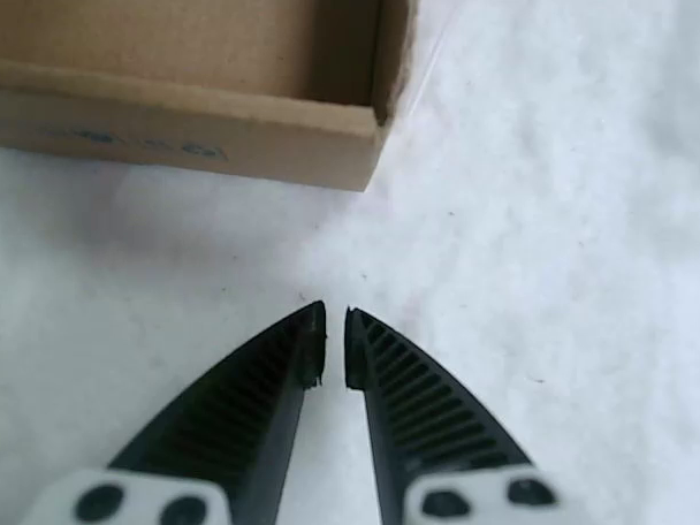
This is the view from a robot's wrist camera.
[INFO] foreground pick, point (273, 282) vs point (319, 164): point (319, 164)
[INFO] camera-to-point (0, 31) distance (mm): 167
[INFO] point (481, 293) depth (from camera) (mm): 165
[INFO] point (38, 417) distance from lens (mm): 159
